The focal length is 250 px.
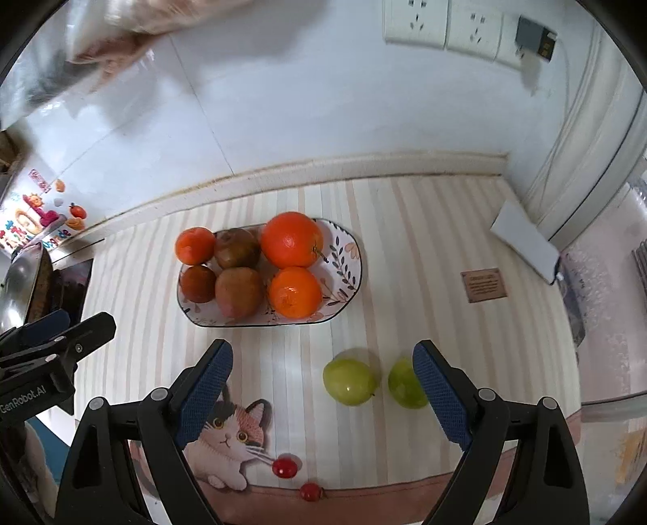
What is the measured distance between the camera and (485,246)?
0.343m

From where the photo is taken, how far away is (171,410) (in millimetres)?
60

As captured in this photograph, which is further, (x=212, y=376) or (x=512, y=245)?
(x=512, y=245)

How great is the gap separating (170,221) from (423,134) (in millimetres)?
518

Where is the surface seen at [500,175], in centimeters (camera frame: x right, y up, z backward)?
(39.1, 21.5, -40.9)

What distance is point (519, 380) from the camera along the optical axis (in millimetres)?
248

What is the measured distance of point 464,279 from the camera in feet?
1.067

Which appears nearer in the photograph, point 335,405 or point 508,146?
point 335,405

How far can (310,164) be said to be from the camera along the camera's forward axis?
40.4 centimetres

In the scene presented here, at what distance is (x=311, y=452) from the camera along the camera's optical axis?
0.251 meters

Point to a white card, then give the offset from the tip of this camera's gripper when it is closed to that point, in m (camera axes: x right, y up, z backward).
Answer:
(523, 240), offset (0.351, 0.097, -0.198)

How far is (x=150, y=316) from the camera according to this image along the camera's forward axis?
14.17 inches

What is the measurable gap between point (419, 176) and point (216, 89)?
37.7 centimetres

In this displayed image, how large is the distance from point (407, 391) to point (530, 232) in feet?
1.187

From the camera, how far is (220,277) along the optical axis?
0.298 meters

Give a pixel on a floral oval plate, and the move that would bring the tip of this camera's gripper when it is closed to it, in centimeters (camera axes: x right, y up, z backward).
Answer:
(347, 259), offset (3.5, 5.7, -21.3)

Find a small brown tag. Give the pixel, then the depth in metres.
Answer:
(483,286), 0.317 metres

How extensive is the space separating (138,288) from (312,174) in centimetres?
39.3

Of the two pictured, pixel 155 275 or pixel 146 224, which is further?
pixel 146 224

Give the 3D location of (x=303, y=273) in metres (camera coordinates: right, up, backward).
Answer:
(-0.020, 0.001, -0.287)
